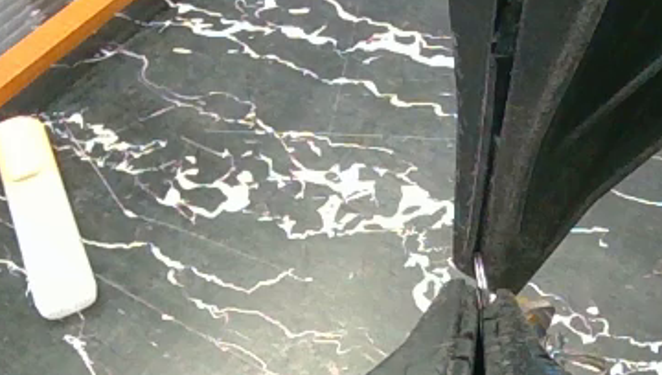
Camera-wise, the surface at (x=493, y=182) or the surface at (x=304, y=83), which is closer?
the surface at (x=493, y=182)
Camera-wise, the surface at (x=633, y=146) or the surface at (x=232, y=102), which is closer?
the surface at (x=633, y=146)
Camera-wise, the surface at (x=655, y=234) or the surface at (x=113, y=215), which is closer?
the surface at (x=655, y=234)
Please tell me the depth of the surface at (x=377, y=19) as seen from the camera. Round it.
46 cm
